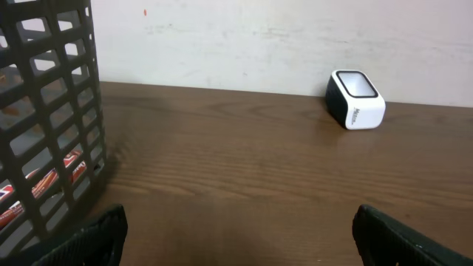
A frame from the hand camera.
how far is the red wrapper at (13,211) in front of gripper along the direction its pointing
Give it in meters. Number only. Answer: 0.059
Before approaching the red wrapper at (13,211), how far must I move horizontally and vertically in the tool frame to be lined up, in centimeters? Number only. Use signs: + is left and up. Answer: 16.3, -5.5
